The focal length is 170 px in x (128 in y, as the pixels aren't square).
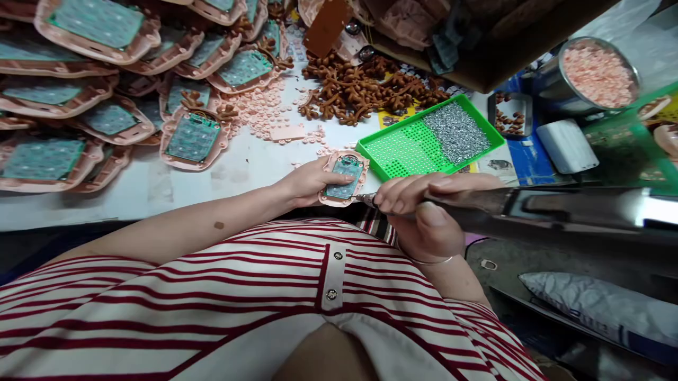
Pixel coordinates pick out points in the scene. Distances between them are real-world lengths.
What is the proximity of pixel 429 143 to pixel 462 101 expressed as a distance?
0.390ft

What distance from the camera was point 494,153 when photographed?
358 mm

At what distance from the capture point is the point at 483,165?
34.6cm

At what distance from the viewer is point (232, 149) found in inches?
11.10

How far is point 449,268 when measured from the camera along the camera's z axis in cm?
20.7

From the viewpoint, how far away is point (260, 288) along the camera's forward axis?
148 mm

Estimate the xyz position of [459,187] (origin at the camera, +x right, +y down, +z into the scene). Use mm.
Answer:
(66, -3, 98)

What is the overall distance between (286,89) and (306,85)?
3.7 centimetres

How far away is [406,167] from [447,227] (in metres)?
0.229

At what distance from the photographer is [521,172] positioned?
362 mm

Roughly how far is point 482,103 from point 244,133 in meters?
0.484

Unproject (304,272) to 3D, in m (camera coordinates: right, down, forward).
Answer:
(-0.039, 0.108, 0.171)

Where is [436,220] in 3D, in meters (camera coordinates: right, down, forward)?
(0.054, 0.023, 0.100)

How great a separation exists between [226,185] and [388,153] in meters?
0.283

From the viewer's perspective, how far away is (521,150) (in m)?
0.367

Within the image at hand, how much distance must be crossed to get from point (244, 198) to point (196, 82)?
25.0 cm

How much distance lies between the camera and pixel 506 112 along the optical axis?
0.368 m

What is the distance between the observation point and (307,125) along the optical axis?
0.987 ft
